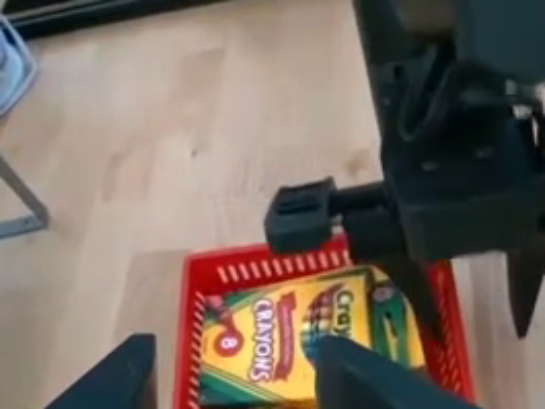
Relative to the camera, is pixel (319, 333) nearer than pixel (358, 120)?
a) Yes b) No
a) Yes
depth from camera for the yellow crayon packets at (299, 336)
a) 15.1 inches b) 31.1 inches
a) 15.1 inches
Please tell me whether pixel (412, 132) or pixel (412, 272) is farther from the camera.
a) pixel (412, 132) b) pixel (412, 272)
b) pixel (412, 272)
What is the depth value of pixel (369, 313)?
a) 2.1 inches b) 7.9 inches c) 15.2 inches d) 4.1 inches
c) 15.2 inches
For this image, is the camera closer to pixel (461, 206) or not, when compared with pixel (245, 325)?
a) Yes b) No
a) Yes
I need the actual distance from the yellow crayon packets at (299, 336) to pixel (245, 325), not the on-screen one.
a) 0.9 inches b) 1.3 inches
b) 1.3 inches
